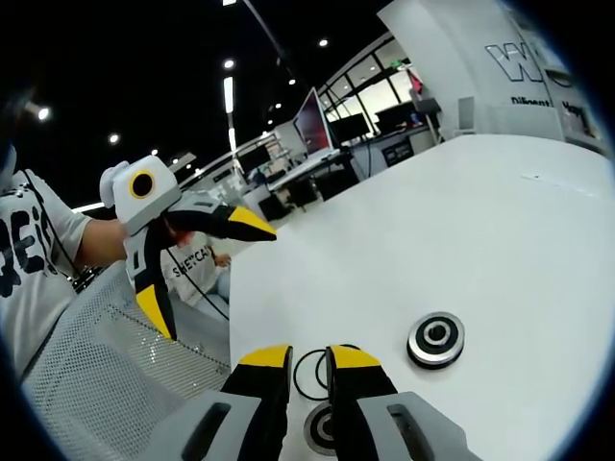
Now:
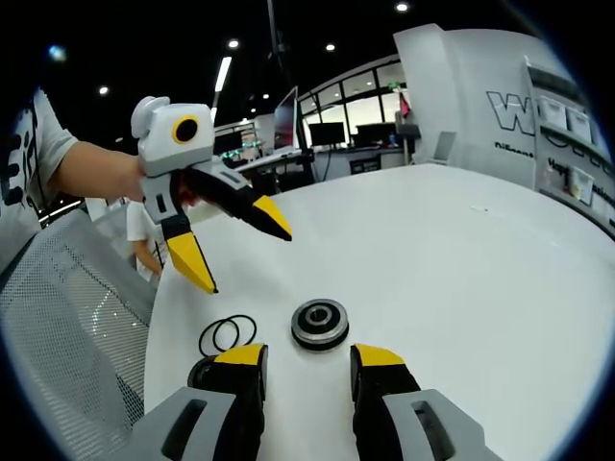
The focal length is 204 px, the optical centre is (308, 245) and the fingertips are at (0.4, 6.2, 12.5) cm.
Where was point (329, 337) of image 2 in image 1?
[447, 357]
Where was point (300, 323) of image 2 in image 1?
[418, 341]
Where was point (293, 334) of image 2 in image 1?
[409, 354]
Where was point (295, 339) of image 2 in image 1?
[411, 359]
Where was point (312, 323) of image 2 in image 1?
[431, 341]
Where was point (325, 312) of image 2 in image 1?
[444, 329]
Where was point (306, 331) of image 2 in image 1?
[423, 351]
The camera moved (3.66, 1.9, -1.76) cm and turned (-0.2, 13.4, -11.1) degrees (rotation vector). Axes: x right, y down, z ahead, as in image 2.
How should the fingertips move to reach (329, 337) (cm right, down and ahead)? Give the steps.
Match in image 1: (447, 357)
Lens distortion: too large to triangulate
Depth by eye ≈ 12.5 cm
Right of the camera ≈ 1.3 cm
Down from the camera ≈ 6.1 cm
From the fingertips = (right, down, depth) - fingertips = (1.3, 6.1, 12.5) - (0.4, 6.2, 12.5) = (0.9, -0.1, 0.0) cm
If I closed now, would that point be between the fingertips? yes
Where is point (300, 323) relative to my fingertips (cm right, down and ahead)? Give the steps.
Match in image 1: (418, 341)
Lens distortion: too large to triangulate
Depth by eye ≈ 13.9 cm
Right of the camera ≈ -0.6 cm
Down from the camera ≈ 5.6 cm
From the fingertips = (right, down, depth) - fingertips = (-0.6, 5.6, 13.9) - (0.4, 6.2, 12.5) = (-1.0, -0.6, 1.4) cm
If I closed now, would that point be between the fingertips? maybe
